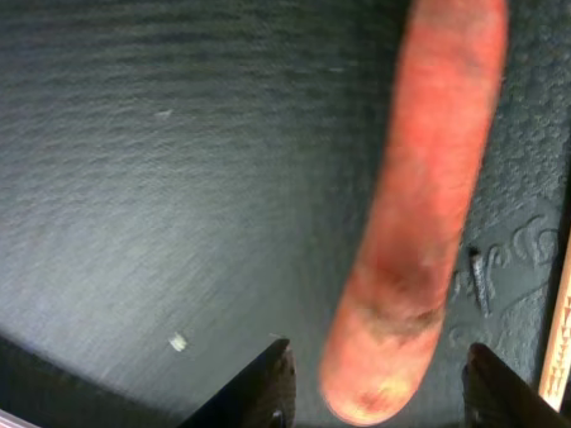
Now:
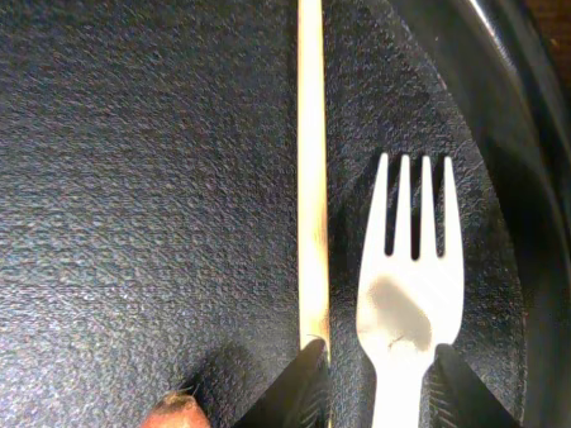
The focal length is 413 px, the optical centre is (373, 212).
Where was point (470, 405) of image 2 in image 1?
on the gripper
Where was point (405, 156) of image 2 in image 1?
out of view
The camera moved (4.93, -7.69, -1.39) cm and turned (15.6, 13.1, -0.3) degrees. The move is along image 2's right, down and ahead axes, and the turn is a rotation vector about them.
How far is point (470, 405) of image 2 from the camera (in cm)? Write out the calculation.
Same point in image 1: it moves with the camera, so can't triangulate
Depth by eye ≈ 6.4 cm
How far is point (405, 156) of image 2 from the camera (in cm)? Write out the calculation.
Same point in image 1: out of view, so can't triangulate
Depth by eye ≈ 10.1 cm
